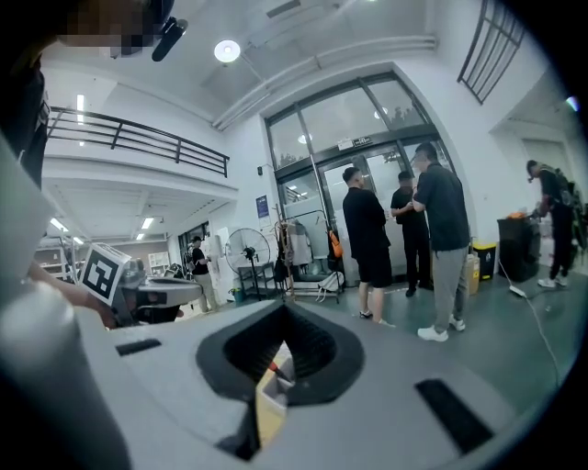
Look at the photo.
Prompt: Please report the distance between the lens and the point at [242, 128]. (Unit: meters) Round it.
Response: It's roughly 3.07 meters from the lens.

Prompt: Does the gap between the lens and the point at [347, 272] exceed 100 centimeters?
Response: Yes.

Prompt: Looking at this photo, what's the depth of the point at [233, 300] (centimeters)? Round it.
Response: 287 centimeters or so.

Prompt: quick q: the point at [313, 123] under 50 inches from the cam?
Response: No.

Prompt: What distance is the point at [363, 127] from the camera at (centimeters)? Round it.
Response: That's 212 centimeters.

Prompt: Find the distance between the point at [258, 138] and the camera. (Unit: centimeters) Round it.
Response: It's 286 centimeters away.

